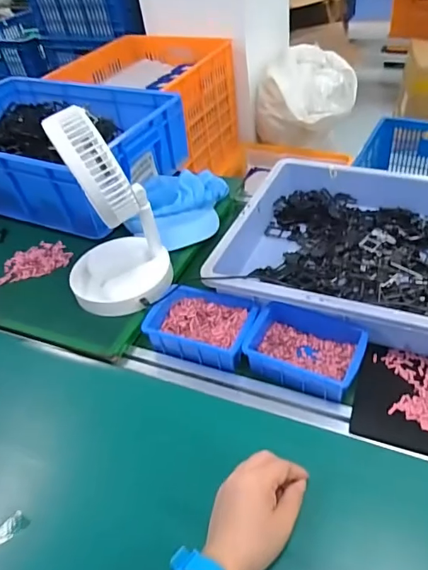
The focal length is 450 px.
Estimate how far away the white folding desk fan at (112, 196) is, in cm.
65.6
